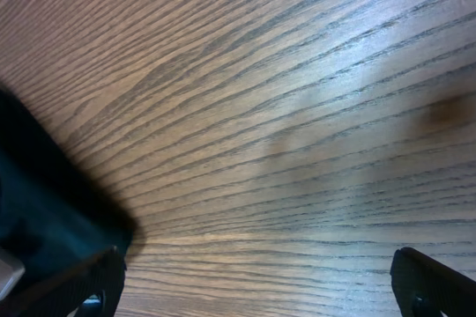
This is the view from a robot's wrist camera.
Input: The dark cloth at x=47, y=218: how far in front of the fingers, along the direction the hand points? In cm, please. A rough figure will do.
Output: approximately 12 centimetres
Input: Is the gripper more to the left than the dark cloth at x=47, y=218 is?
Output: no
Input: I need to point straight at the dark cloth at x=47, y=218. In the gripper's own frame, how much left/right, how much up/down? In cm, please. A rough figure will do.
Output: left: 18 centimetres, then down: 7 centimetres
